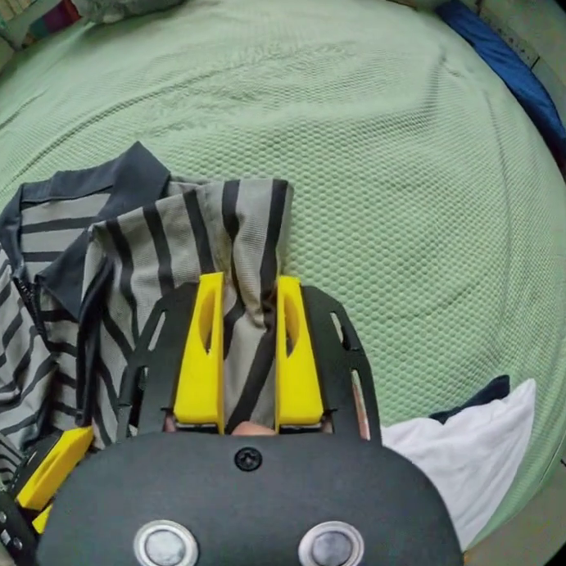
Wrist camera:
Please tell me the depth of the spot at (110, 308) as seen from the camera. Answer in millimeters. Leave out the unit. 142
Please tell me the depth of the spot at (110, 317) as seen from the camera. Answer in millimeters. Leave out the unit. 142
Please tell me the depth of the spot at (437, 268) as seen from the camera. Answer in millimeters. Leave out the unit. 176
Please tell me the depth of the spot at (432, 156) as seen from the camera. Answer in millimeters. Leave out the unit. 199
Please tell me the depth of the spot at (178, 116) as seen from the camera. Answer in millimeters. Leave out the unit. 192
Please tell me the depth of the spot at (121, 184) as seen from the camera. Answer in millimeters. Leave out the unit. 153
